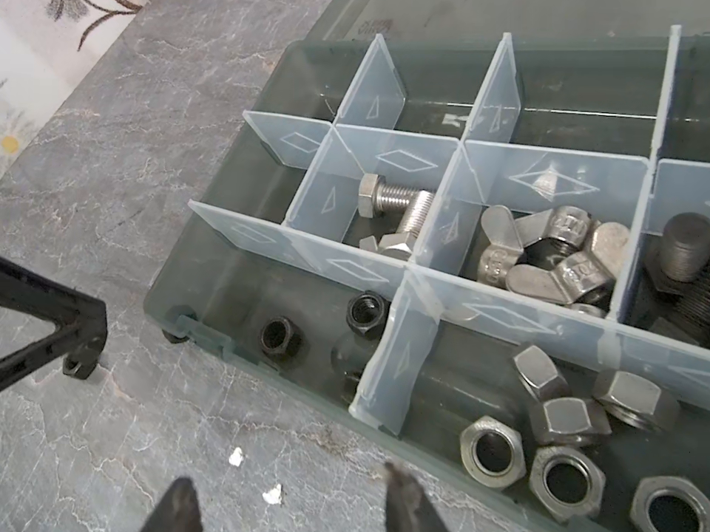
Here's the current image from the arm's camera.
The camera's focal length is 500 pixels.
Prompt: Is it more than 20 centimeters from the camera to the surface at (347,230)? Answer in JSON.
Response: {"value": true}

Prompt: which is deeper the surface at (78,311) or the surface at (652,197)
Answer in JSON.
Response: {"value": "surface at (78,311)"}

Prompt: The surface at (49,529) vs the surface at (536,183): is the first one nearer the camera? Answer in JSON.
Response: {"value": false}

